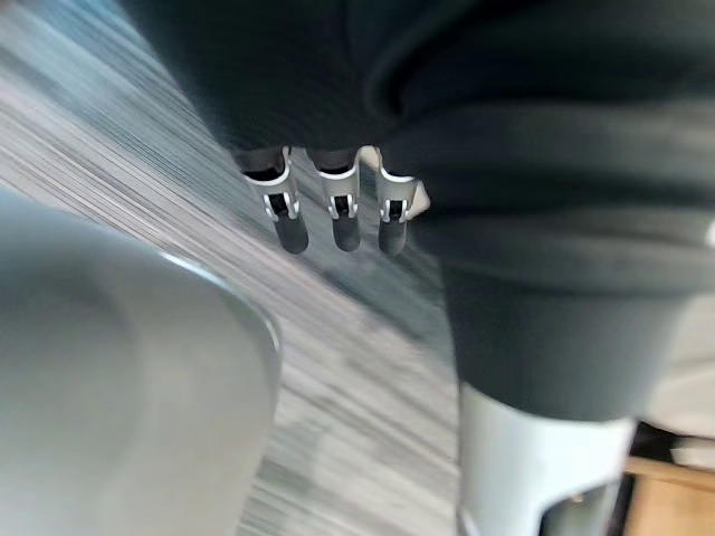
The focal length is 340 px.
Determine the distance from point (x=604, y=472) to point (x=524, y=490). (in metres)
0.017 metres

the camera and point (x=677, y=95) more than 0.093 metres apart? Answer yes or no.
no

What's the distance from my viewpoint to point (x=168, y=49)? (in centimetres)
6.4 centimetres

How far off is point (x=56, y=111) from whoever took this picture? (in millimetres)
476 millimetres

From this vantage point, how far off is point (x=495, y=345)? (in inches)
2.7 inches

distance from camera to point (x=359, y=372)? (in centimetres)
58.6 centimetres

